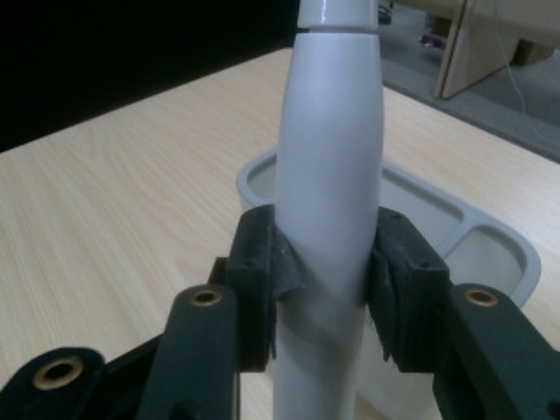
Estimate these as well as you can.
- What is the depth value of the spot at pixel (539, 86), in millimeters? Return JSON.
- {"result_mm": 1700}
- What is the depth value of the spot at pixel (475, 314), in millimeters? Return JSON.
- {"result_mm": 65}
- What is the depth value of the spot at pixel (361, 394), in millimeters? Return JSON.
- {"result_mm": 235}
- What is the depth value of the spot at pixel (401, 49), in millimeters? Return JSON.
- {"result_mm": 2059}
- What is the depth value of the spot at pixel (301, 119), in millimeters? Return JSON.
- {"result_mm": 80}
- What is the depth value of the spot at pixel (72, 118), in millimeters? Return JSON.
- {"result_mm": 624}
